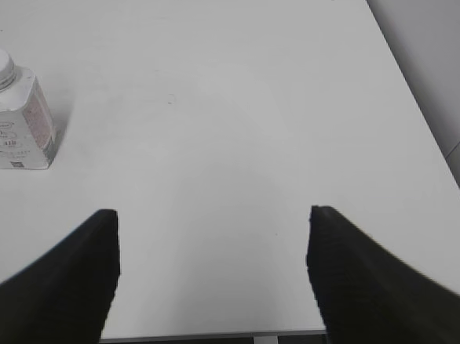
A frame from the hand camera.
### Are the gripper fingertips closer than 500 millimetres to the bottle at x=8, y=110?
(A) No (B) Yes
(B) Yes

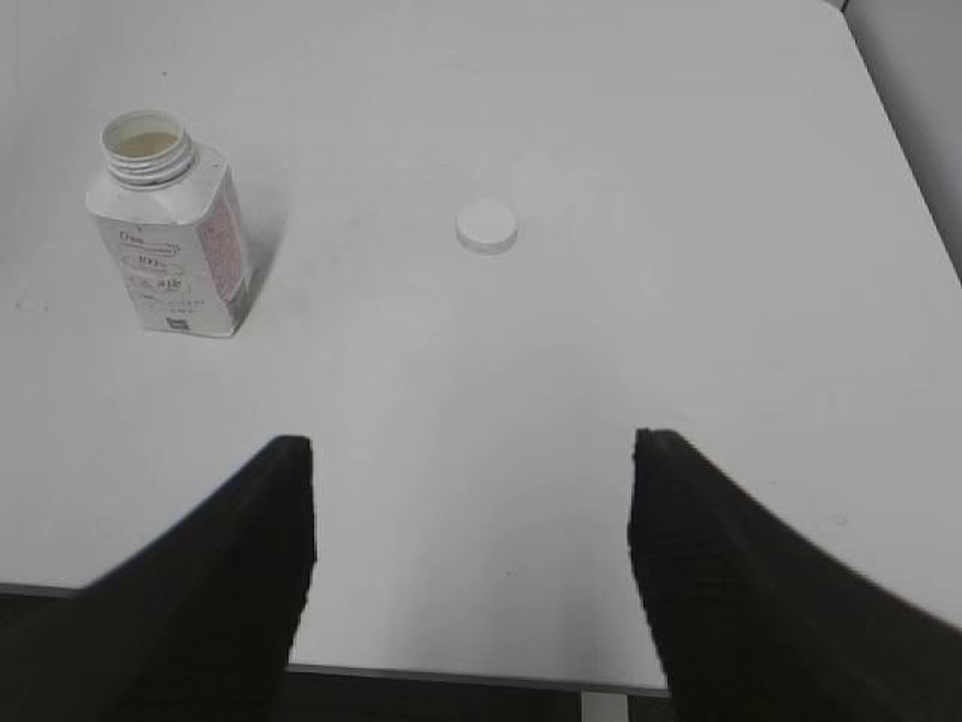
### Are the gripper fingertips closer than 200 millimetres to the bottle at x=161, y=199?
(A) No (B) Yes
(A) No

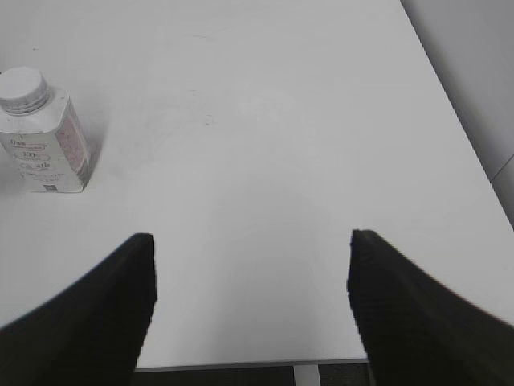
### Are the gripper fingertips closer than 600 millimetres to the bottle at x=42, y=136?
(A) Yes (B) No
(A) Yes

